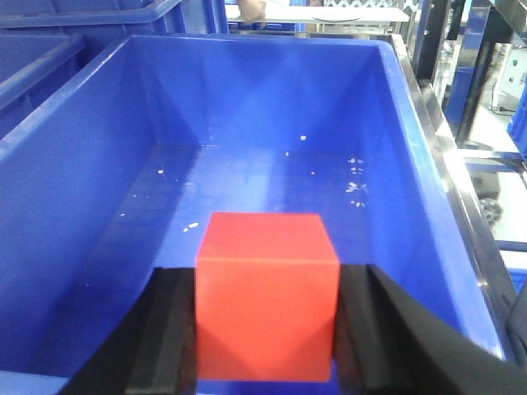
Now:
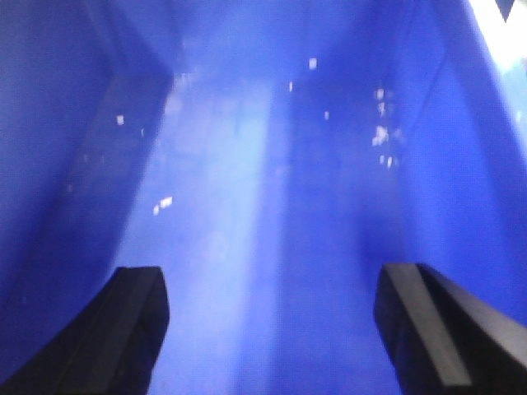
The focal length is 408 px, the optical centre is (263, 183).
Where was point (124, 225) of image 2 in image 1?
[162, 239]
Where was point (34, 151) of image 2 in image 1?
[105, 182]
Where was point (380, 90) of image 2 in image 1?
[352, 159]
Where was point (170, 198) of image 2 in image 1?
[196, 223]
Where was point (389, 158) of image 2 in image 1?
[358, 203]
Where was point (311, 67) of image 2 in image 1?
[302, 141]
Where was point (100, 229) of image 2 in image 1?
[144, 241]
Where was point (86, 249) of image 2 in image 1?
[133, 253]
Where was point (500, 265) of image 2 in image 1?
[408, 234]
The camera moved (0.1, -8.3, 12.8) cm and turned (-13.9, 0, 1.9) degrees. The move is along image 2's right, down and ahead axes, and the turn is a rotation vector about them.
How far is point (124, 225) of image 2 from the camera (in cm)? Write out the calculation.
In image 1: (162, 239)
Lens distortion: small
Without the rotation = (162, 239) rotated by (13.9, 0, -1.9) degrees = (163, 143)
Parallax in y = 143 − 225 = -82 px
Pixels from centre = 143 − 183 = -40 px
Depth = (focal length × move down − pixels from centre × move ahead) / parallax = (408 × (-8.3) − (-40) × 12.8) / (-82) = (-3386.4 − (-512)) / (-82) = -2874.4 / (-82) = 35.1 cm
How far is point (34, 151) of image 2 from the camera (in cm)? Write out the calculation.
In image 1: (105, 182)
Lens distortion: small
Without the rotation = (105, 182) rotated by (13.9, 0, -1.9) degrees = (99, 86)
Parallax in x = 99 − 34 = 65 px
Pixels from centre = 99 − 263 = -164 px
Depth = (focal length × move right − pixels from centre × move ahead) / parallax = (408 × 0.1 − (-164) × 12.8) / 65 = (40.8 − (-2099.2)) / 65 = 2140 / 65 = 32.9 cm
